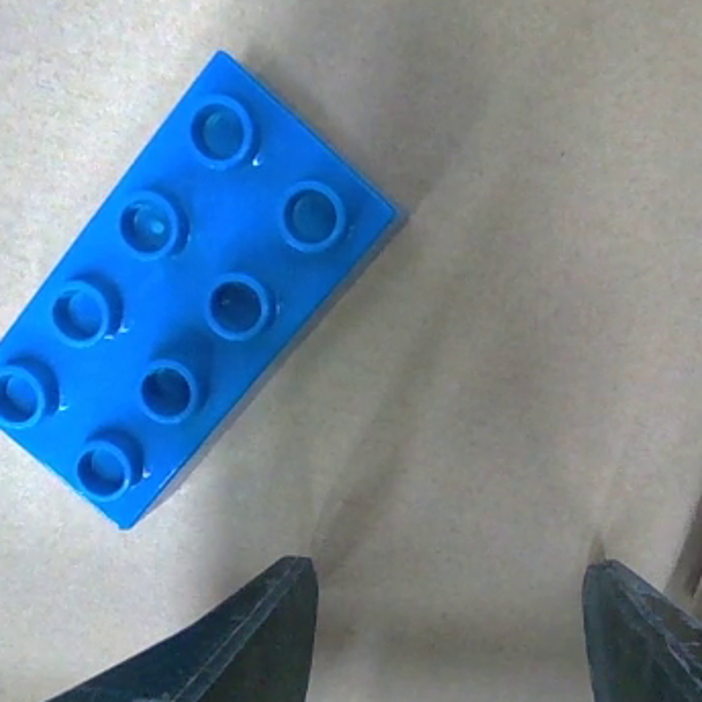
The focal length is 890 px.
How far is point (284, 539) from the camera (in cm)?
15.4
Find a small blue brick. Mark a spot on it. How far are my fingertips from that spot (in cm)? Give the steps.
Where the fingertips would meet: pixel (448, 582), depth ≈ 14.9 cm
Small blue brick: pixel (237, 227), depth ≈ 12.6 cm
Ahead = object depth − fingertip depth = 12.6 − 14.9 = -2.3 cm
Right of the fingertips ≈ -3.0 cm
Down from the fingertips ≈ -5.3 cm
Straight-line distance = √(ahead² + right² + down²) = √((-2.3)² + (-3.0)² + (-5.3)²) = 6.5 cm
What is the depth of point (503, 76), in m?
0.13
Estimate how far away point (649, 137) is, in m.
0.13
